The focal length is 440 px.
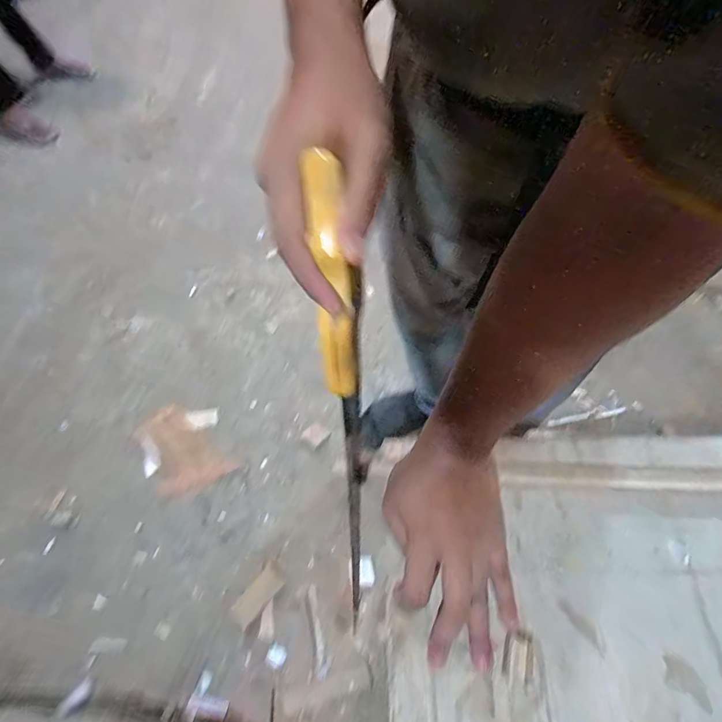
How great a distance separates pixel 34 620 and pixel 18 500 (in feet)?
0.95

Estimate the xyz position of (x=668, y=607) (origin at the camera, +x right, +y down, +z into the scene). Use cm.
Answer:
(24.1, 19.4, 34.3)

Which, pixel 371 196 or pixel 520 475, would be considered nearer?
pixel 371 196

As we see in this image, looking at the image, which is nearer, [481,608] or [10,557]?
[481,608]

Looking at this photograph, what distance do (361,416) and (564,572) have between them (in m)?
0.84

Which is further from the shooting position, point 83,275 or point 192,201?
point 192,201

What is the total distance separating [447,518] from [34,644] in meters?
1.08

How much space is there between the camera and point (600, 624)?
1.114 ft

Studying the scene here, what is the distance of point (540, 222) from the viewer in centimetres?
28.0

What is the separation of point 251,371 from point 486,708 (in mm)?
1050

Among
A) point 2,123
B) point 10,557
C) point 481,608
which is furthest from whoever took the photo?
point 2,123

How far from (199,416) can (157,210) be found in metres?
0.89

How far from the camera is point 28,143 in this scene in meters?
1.79

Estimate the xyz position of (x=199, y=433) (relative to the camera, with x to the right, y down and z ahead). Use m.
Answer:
(-0.432, 0.193, 1.166)

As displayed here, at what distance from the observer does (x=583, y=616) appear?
1.127ft

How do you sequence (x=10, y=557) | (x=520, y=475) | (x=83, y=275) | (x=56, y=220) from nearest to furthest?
(x=520, y=475)
(x=10, y=557)
(x=83, y=275)
(x=56, y=220)

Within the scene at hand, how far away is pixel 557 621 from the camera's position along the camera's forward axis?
13.49 inches

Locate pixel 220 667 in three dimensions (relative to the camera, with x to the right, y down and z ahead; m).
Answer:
(-0.292, 0.636, 0.906)

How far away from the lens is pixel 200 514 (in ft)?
3.47

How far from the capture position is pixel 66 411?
1194 millimetres

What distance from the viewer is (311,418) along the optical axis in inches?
46.84

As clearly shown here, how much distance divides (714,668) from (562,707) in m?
0.12

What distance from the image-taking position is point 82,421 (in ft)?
3.90
